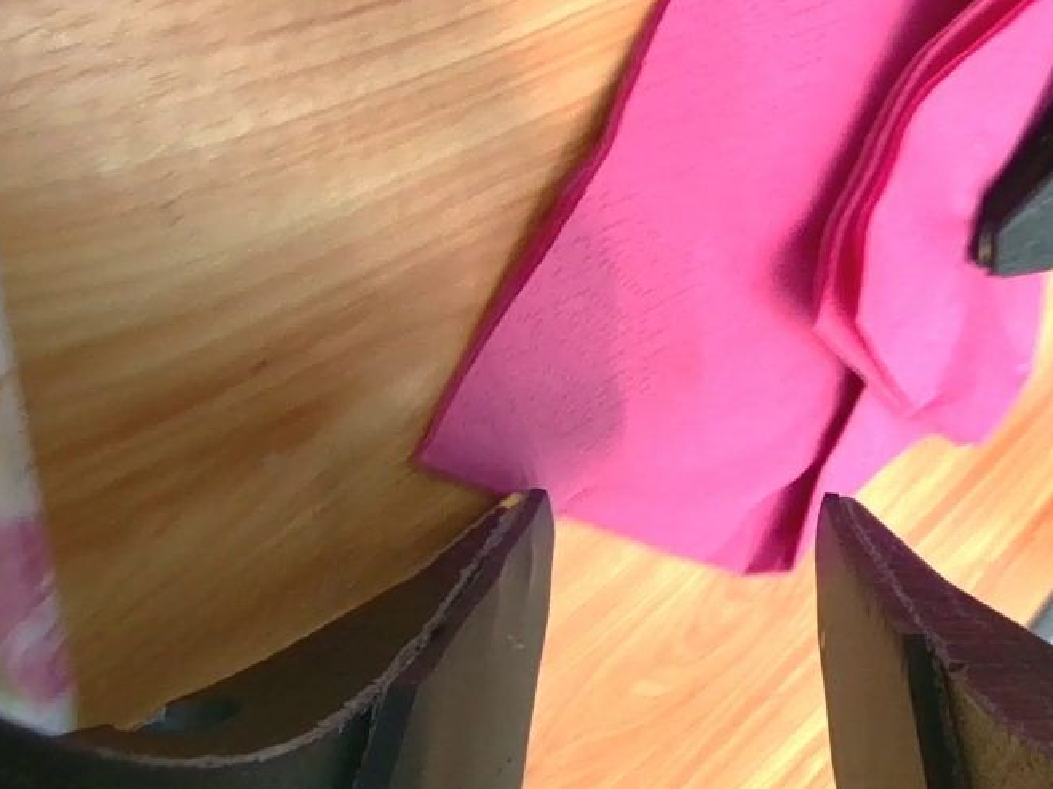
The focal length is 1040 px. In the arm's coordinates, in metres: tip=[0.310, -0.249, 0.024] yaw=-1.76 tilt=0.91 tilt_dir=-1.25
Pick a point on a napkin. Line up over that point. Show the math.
Napkin: pixel (681, 523)
Where the gripper would land: (592, 473)
Error right in the image ≈ 0.022 m
Error up in the image ≈ -0.021 m
Image right, in the arm's axes = (cos(yaw), sin(yaw)) = (cos(-1.76), sin(-1.76)) = (-0.188, -0.982)
Image up, in the arm's axes = (-sin(yaw), cos(yaw)) = (0.982, -0.188)
Move = error right × image right + error up × image up = 0.022 × (-0.188, -0.982) + (-0.021) × (0.982, -0.188) = (-0.025, -0.018) m
Goal = tip + move = (0.310, -0.249) + (-0.025, -0.018) = (0.285, -0.267) m
Length of the move = √((-0.025)² + (-0.018)²) = 0.031 m
Lined up before moving (within 0.02 m)? 0.031 ≥ 0.02, so no
